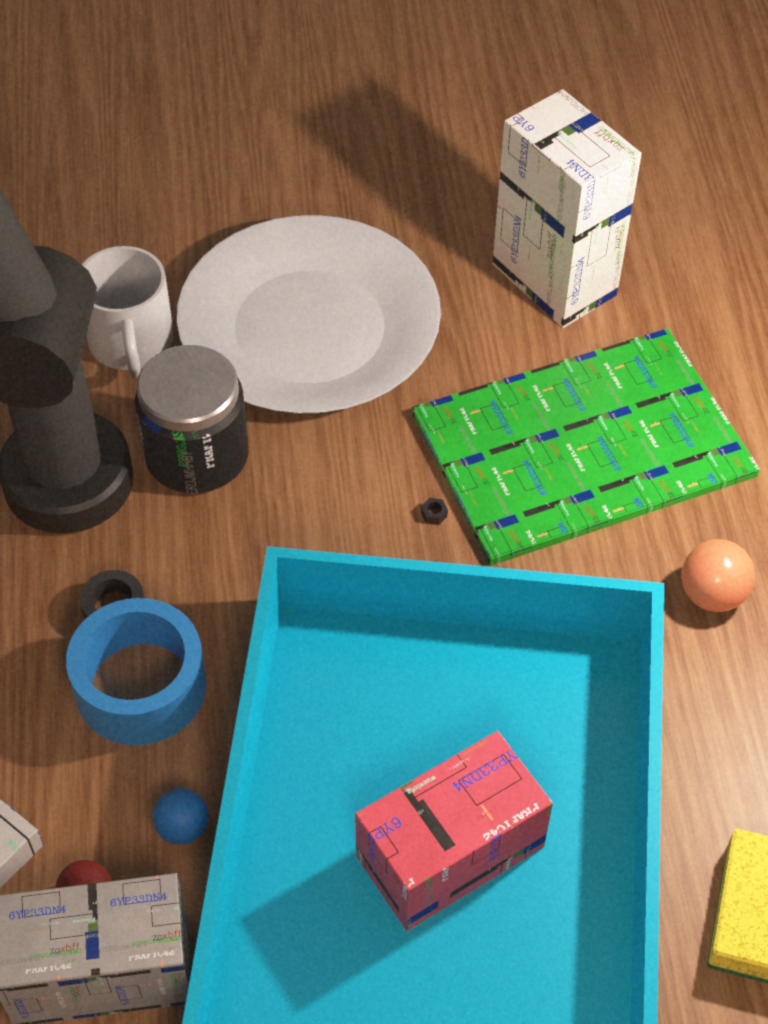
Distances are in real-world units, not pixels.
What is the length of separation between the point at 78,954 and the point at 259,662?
9.72 inches

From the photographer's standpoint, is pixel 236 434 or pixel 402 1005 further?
pixel 236 434

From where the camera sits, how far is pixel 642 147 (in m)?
1.650

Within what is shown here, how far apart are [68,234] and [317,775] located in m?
0.607

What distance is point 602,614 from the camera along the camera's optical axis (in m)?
1.299

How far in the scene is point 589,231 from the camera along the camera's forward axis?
1429 millimetres

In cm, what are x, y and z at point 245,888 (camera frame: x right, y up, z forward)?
(-9.8, -26.8, 120.6)

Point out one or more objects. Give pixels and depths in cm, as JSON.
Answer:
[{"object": "book", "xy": [582, 445], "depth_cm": 142.5}]

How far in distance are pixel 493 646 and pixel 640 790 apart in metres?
0.170

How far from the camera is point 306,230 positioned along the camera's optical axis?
1.556m

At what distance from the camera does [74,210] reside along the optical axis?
5.239 ft

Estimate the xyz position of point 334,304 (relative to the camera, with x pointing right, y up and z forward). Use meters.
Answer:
(-0.044, 0.186, 1.525)

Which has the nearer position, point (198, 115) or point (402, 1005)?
point (402, 1005)

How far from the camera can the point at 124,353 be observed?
57.73 inches

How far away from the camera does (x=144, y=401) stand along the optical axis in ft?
4.394

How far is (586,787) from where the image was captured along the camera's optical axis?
1.252 meters

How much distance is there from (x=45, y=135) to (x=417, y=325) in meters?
0.443

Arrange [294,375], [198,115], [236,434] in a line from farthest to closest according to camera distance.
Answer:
1. [198,115]
2. [294,375]
3. [236,434]
